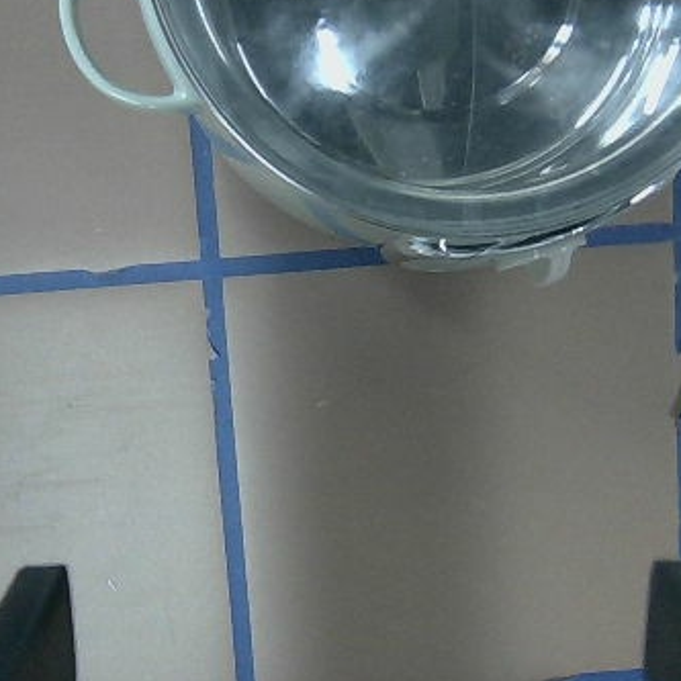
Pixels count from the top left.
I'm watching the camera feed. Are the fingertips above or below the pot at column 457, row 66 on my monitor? below
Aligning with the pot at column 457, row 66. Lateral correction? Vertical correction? right 2.3 in and up 4.4 in
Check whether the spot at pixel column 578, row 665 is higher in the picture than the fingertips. no
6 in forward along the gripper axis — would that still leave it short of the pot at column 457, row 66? yes
